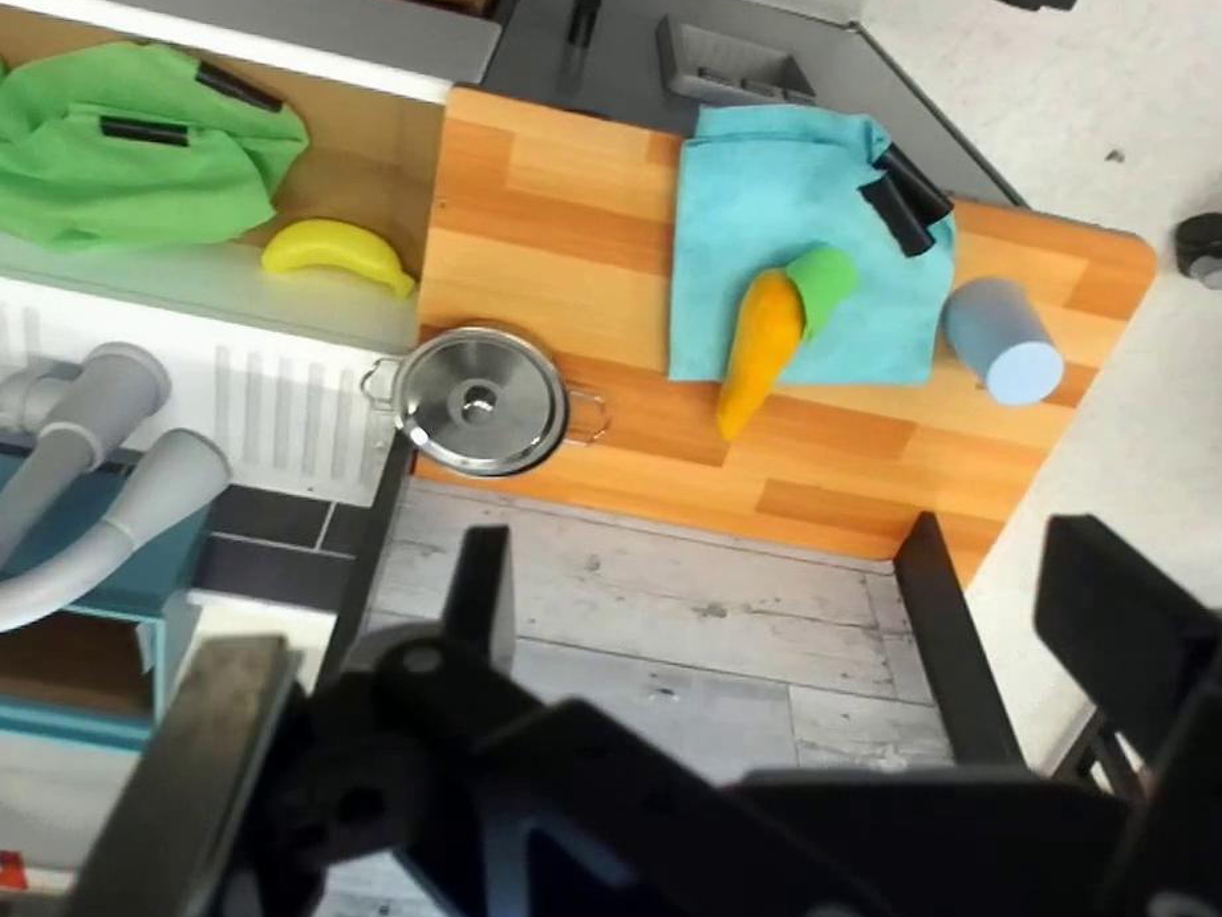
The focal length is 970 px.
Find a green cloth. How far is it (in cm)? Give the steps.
Location: (85, 151)
Edges: (95, 45), (95, 246)
Size in the image = 246 - 45 = 201 px
Physical size: about 11.8 cm
Depth = focal length * physical size / size in the image = 970 * 11.8 / 201 = 56.9 cm
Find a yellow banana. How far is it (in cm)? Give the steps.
Location: (336, 252)
Edges: (270, 241), (401, 264)
Size in the image = sqrt((401 - 270)^2 + (264 - 241)^2) = 133 px
Physical size: about 8.2 cm
Depth = focal length * physical size / size in the image = 970 * 8.2 / 133 = 59.8 cm
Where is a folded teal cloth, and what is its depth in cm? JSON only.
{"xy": [730, 238], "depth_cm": 51.8}
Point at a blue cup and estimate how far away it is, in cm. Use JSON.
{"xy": [1002, 339], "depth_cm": 50.0}
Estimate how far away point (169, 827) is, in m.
0.09
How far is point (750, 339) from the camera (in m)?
0.53
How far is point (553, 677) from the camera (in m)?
0.54
